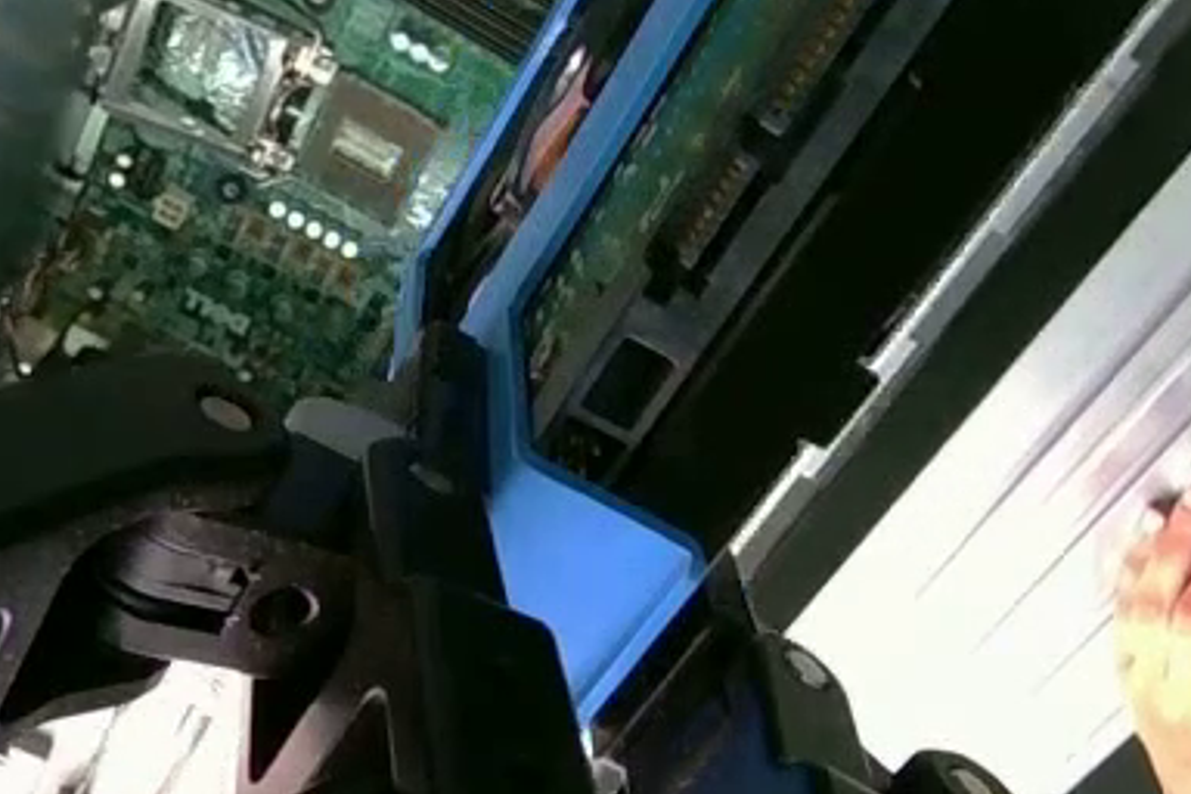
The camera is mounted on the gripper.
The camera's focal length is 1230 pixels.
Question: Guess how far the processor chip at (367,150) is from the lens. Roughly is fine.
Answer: Maybe 17 inches.

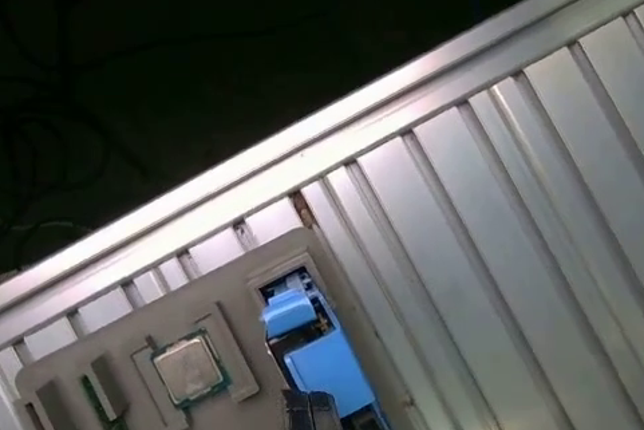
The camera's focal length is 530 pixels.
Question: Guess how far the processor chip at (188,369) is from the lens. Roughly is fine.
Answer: Maybe 12 inches.

